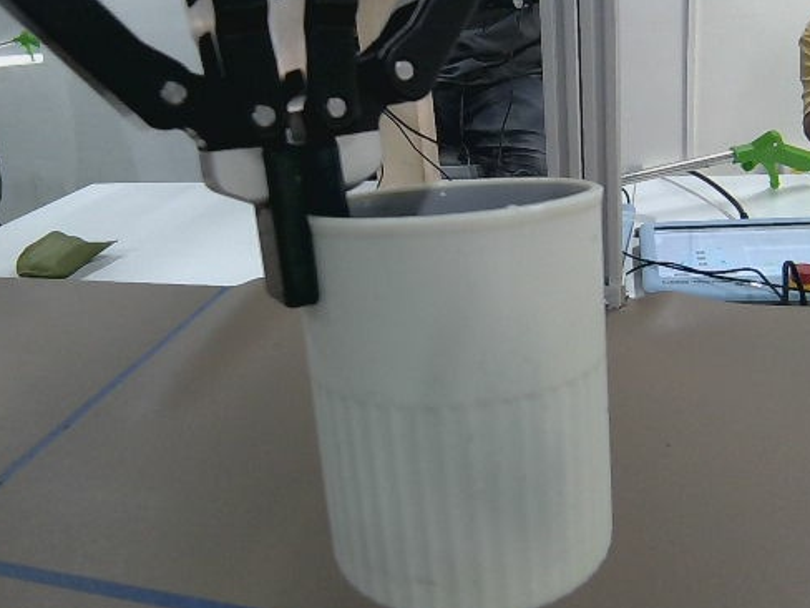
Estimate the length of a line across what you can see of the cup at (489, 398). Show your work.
Physical size ~ 7.8 cm
Opposite edges: (314, 404), (606, 395)
Size in pixels = sqrt((606 - 314)**2 + (404 - 395)**2) = 292 px
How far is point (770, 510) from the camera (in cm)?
45.9
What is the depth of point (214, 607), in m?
0.434
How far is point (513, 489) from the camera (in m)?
0.189
